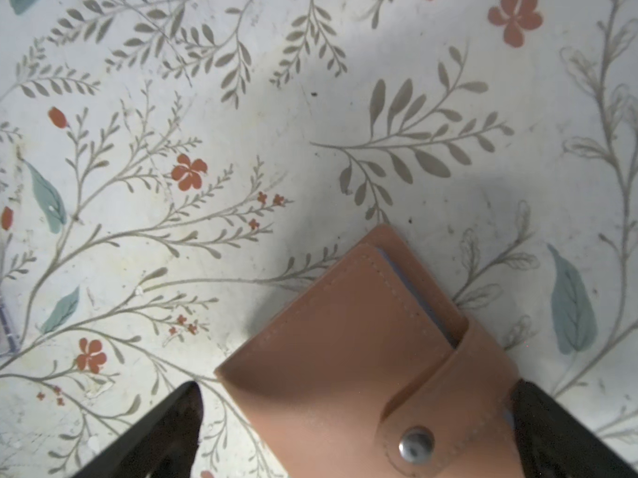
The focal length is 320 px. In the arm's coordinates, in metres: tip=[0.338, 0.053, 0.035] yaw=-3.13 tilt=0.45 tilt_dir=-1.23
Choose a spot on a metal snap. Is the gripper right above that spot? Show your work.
Metal snap: pixel (417, 442)
Going straight down, the gripper lands at: (356, 395)
Offset right in the image ≈ 0.018 m
Offset up in the image ≈ -0.009 m
Image right, in the arm's axes = (cos(yaw), sin(yaw)) = (cos(-3.13), sin(-3.13)) = (-1.000, -0.012)
Image up, in the arm's axes = (-sin(yaw), cos(yaw)) = (0.012, -1.000)
Move = offset right · image right + offset up · image up = 0.018 · (-1.000, -0.012) + (-0.009) · (0.012, -1.000) = (-0.018, 0.009) m
Goal = tip + move = (0.338, 0.053) + (-0.018, 0.009) = (0.320, 0.062) m
Length of the move = √((-0.018)² + 0.009²) = 0.02012 m
Lined up (within 0.02 m)? 0.02012 ≥ 0.02, so no
